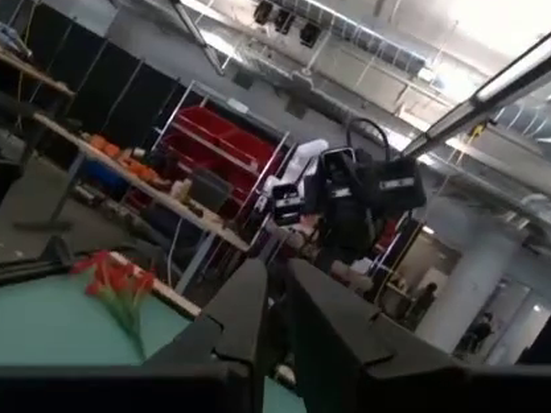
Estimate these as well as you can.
<question>What depth does the camera see the surface at (x=284, y=85) at, in m?</question>
<answer>~4.91 meters</answer>
<question>Please compute the straight-line distance between the surface at (x=280, y=77) and the surface at (x=110, y=243). Use m.</question>
<answer>~2.61 meters</answer>
<question>How far does the camera sit from the surface at (x=250, y=99), in m?</question>
<answer>~4.95 meters</answer>
<question>Which is nearest the camera out of the surface at (x=110, y=243) and the surface at (x=280, y=77)?</question>
<answer>The surface at (x=110, y=243)</answer>
<question>Please tell me the depth of the surface at (x=485, y=283) as seen from the camera. Use m.</question>
<answer>~4.90 meters</answer>
<question>At what distance from the camera does the surface at (x=264, y=66) appear, in m?</question>
<answer>~4.89 meters</answer>
<question>In this picture, how far from the camera is the surface at (x=226, y=296), in m?</question>
<answer>~0.08 meters</answer>
